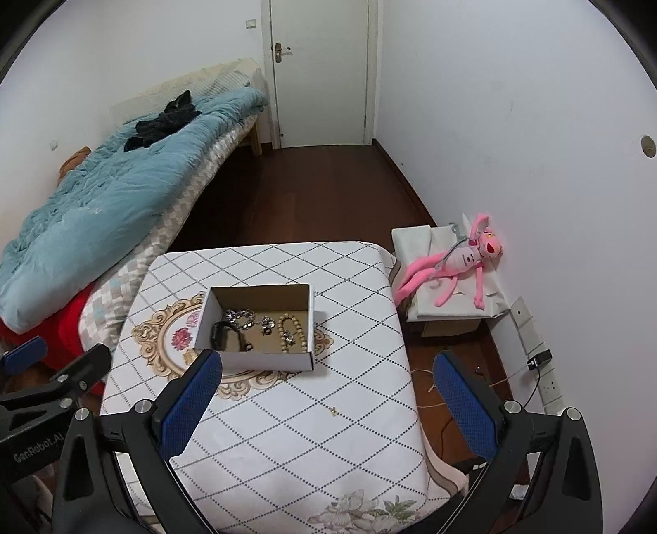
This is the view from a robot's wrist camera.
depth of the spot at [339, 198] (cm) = 153.1
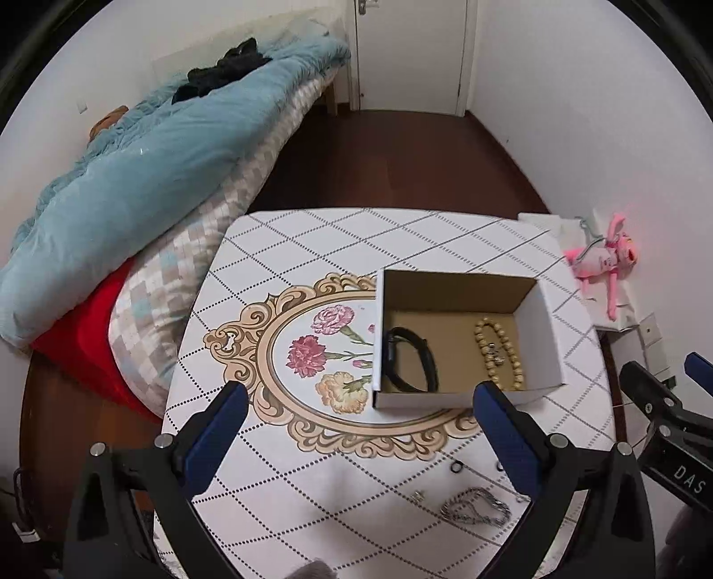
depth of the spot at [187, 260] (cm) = 36.7
